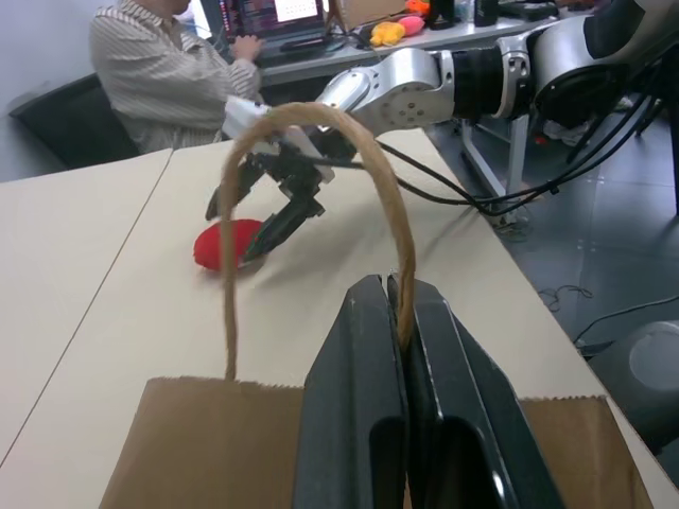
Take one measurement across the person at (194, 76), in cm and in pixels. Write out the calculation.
Real size ≈ 37.4 cm
Edges: (98, 76), (260, 76)
Size in the image = 260 - 98 = 162 px
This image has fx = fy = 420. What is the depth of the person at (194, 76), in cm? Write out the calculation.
Distance from the camera = focal length × real size / size in the image = 420 × 37.4 / 162 = 97.0 cm
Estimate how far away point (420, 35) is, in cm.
111.5
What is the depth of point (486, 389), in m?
0.062
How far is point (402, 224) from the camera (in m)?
0.076
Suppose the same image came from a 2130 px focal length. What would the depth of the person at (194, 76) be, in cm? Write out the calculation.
Distance from the camera = focal length × real size / size in the image = 2130 × 37.4 / 162 = 491.7 cm
